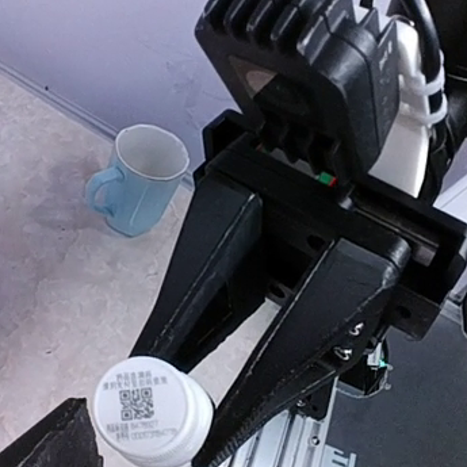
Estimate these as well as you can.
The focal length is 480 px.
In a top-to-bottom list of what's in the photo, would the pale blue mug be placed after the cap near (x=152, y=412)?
no
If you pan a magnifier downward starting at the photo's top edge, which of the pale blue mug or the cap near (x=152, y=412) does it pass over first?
the pale blue mug
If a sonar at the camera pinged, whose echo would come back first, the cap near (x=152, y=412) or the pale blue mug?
the cap
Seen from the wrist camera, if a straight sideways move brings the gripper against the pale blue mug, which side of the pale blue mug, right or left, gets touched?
right
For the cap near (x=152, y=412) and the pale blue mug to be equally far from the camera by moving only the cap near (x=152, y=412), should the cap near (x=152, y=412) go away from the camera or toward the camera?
away from the camera
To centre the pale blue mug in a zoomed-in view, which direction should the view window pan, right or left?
left
